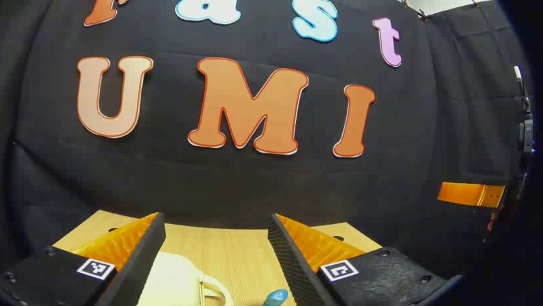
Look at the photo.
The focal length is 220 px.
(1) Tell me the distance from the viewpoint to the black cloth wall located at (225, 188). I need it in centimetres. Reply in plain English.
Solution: It's 74.1 centimeters away.
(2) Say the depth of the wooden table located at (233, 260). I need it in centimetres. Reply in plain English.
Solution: 66.3 centimeters or so.
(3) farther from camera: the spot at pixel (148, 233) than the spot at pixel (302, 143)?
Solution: no
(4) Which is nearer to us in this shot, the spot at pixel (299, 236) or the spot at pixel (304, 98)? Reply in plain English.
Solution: I'd say the spot at pixel (299, 236).
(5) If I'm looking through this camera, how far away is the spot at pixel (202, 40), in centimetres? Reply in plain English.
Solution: It's 58.7 centimeters away.
